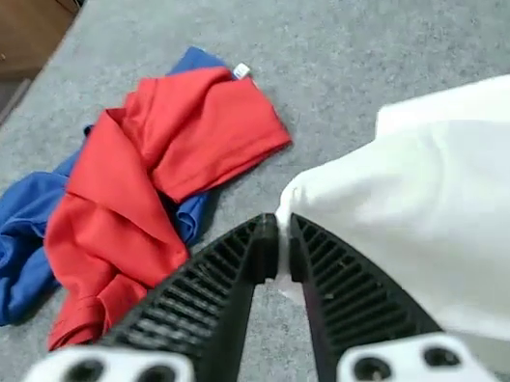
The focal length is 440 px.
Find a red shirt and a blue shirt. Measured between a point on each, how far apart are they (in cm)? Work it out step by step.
Red shirt: at (165, 141), depth: about 33.6 cm
Blue shirt: at (19, 257), depth: about 34.4 cm
Difference across the image: about 14.7 cm
Depth difference = 34.4 - 33.6 = 0.8 cm
Distance = sqrt(difference across the image^2 + depth difference^2) = sqrt(14.7^2 + 0.8^2) = 14.7 cm
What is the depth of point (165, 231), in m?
0.303
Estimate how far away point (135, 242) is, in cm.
30.2
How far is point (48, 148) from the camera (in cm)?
42.8
